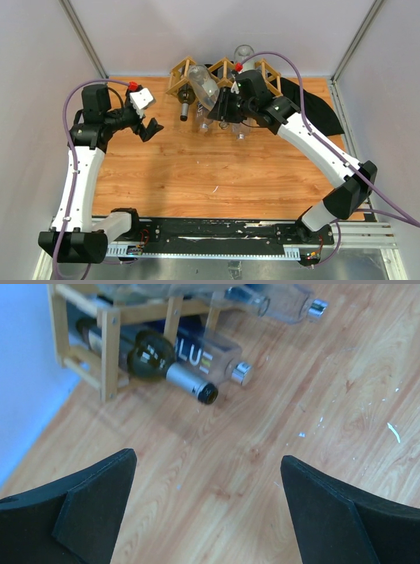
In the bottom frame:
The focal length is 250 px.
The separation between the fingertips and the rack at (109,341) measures 9.0 in.
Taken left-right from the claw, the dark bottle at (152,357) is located 3.1 in to the left.
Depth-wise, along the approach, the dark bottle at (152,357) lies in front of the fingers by 8.0 in.
